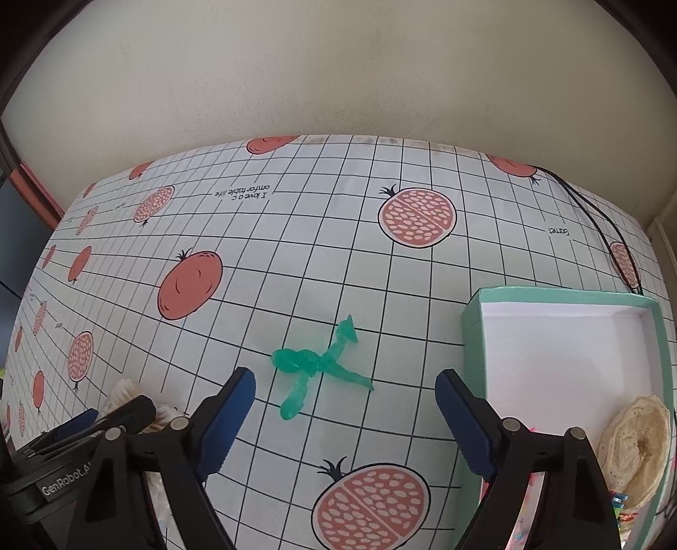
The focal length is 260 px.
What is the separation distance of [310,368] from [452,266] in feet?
0.391

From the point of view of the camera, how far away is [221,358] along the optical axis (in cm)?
16.0

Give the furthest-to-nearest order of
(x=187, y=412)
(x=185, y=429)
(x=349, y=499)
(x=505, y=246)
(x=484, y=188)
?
(x=484, y=188) → (x=505, y=246) → (x=187, y=412) → (x=349, y=499) → (x=185, y=429)

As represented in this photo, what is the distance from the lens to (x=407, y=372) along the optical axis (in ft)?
0.477

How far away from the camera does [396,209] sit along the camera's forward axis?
0.664 feet

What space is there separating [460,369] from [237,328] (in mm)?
148

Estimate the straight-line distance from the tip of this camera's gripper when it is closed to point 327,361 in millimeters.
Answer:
26

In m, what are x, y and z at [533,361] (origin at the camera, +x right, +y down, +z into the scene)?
(0.125, 0.041, 0.133)

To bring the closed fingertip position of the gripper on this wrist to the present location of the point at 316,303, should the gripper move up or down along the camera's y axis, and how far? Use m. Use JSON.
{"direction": "up", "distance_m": 0.033}

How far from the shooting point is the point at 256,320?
0.171 meters

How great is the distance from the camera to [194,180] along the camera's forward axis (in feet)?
0.872

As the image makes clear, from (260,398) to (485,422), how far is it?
127 mm

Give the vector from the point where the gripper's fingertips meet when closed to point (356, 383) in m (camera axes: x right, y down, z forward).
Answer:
(0.007, 0.013, 0.017)

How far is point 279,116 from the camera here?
30.6 centimetres

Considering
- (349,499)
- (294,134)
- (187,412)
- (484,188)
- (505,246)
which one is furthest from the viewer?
(294,134)

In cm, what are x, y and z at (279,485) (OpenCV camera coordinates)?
(-3.8, 11.0, 12.1)

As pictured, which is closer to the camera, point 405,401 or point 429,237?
point 405,401

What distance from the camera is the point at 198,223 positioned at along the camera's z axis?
8.85 inches

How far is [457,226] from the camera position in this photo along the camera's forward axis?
18.9cm

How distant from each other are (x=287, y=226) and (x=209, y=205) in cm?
10.6

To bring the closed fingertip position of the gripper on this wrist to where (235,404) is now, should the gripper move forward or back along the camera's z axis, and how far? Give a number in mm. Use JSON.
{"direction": "back", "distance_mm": 42}

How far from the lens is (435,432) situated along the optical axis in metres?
0.128

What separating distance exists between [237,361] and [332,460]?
3.45 inches

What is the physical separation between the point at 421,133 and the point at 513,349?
0.296 m

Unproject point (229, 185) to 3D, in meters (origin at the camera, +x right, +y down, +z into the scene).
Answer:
(-0.123, -0.122, 0.245)

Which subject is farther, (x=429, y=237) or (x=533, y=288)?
(x=429, y=237)

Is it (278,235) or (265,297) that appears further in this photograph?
(278,235)
